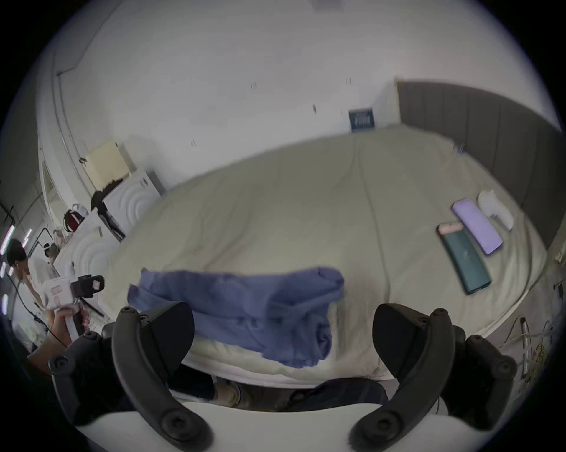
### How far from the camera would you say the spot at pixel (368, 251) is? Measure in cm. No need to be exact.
30 cm.

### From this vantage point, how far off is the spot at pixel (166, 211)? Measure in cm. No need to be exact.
Roughly 86 cm.

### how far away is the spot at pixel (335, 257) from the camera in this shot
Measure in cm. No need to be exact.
31 cm or so.

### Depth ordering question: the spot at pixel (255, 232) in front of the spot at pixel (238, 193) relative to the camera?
yes

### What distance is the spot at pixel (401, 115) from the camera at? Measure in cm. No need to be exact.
Approximately 73 cm.

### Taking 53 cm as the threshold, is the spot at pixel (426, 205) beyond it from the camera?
no

